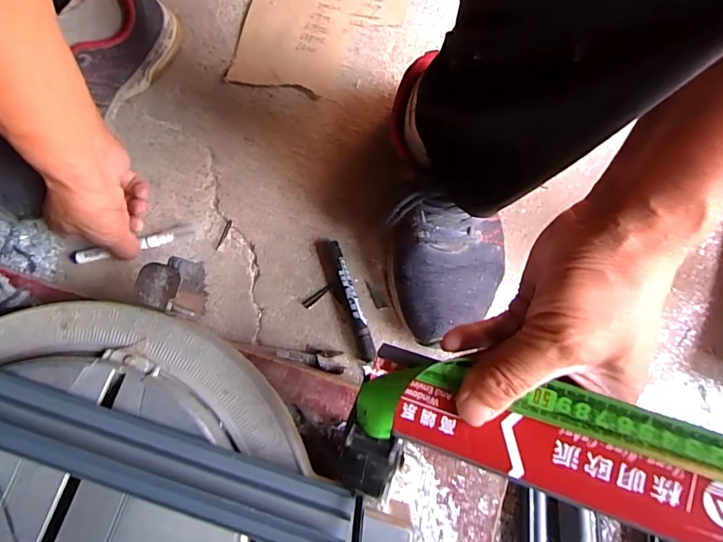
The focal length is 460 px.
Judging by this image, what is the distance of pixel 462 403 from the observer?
250 mm

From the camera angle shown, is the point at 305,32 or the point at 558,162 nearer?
the point at 558,162

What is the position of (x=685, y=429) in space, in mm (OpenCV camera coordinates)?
(160, 78, 228)

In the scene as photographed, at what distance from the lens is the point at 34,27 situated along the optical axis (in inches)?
10.87

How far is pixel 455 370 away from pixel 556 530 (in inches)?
9.53

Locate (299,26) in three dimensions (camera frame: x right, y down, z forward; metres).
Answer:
(-0.074, -0.293, 0.553)

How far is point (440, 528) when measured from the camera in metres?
0.388

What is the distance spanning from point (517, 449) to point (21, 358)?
36.0 centimetres

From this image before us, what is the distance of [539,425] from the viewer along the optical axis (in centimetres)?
24.6

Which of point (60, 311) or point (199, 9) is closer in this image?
point (60, 311)

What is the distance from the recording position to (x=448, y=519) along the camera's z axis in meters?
0.390

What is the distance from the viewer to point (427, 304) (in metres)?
0.423

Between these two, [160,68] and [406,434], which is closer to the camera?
[406,434]

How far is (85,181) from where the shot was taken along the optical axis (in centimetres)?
35.6

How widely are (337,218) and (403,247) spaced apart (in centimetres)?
9.2

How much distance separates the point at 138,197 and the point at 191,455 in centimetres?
25.3

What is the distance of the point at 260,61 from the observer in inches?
21.31

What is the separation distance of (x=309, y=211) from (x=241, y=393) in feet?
0.700

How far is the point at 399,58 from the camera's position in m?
0.542

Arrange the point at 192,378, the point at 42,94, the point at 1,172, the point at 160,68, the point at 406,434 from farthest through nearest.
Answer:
1. the point at 160,68
2. the point at 1,172
3. the point at 192,378
4. the point at 42,94
5. the point at 406,434

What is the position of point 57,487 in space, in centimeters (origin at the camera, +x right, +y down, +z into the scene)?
(-21.3, 15.2, 32.2)

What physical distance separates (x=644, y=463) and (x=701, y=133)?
0.161 m

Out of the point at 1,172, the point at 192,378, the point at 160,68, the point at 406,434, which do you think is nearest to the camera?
the point at 406,434
